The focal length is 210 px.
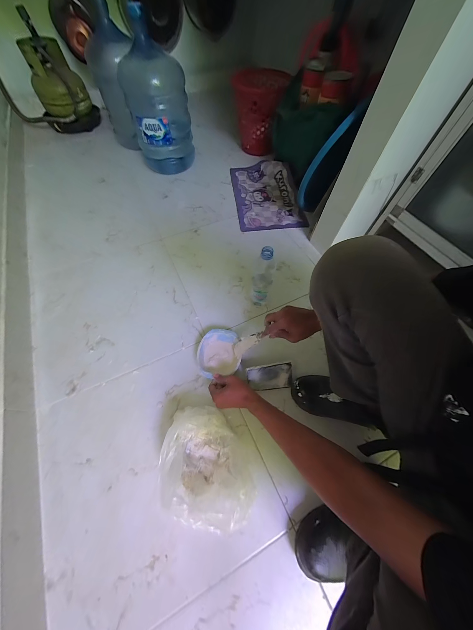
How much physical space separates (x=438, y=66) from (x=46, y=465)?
3.909 ft

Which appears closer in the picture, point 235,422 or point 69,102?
point 235,422

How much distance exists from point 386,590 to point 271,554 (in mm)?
326

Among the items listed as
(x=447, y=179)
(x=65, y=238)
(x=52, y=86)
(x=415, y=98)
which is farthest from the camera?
(x=52, y=86)

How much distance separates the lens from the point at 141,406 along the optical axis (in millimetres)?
579

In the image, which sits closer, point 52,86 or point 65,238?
point 65,238

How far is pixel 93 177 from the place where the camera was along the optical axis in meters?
1.030

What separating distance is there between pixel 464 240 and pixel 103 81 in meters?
1.571

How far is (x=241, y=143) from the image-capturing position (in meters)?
1.141

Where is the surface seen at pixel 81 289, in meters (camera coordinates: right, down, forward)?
(-0.539, -0.089, 0.730)

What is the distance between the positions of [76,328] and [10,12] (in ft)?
4.976

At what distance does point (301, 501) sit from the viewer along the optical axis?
1.604 feet

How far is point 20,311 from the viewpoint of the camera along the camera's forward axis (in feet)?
2.180

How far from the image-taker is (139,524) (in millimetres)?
454

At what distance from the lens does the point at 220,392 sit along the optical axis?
51.4 cm

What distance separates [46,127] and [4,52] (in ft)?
1.024

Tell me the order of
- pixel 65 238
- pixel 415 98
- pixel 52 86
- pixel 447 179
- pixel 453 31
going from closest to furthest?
pixel 453 31, pixel 415 98, pixel 447 179, pixel 65 238, pixel 52 86

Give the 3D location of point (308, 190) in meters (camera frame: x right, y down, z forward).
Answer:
(0.263, -0.455, 0.767)

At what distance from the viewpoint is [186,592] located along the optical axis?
0.412 meters

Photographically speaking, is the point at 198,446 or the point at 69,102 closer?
the point at 198,446

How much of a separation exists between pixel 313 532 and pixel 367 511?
0.822 ft

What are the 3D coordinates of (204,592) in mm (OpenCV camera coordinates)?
(-63, 549, 415)

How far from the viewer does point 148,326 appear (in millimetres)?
680
